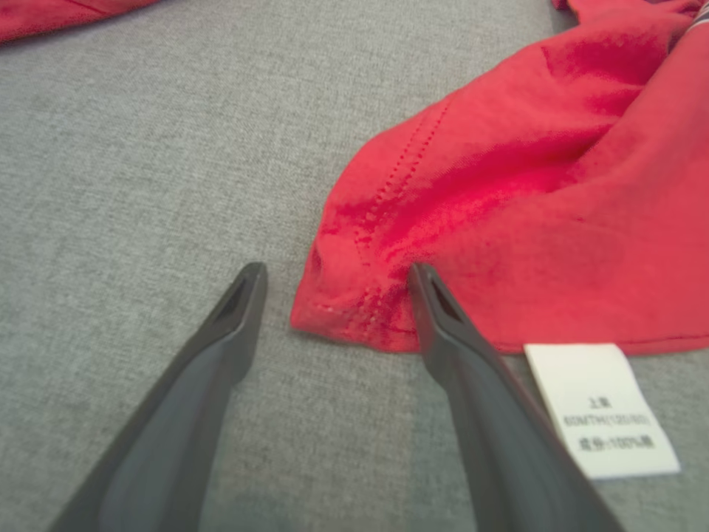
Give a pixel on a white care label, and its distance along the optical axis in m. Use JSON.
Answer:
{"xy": [600, 406], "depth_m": 0.089}

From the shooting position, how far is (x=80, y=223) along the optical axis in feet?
0.32

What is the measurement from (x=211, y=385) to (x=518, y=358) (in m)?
0.08

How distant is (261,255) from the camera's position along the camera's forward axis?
0.337 feet

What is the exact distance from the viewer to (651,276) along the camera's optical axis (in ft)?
0.38

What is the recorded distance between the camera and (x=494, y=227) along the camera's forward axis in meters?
0.11

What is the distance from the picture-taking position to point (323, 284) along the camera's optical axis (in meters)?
0.09

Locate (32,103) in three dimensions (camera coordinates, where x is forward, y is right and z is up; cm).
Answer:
(11.4, -11.5, 5.8)

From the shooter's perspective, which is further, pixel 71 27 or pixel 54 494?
pixel 71 27

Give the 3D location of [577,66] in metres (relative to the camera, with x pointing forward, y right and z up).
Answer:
(0.140, 0.087, 0.077)

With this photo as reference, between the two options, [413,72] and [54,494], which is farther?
[413,72]

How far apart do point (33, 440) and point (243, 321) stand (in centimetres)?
5.9

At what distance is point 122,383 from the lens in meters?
0.08

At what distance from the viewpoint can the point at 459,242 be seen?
0.11 m

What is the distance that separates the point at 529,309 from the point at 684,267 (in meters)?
0.06

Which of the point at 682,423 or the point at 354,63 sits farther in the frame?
the point at 354,63

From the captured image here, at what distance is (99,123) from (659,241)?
0.632ft

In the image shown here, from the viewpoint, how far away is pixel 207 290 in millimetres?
97
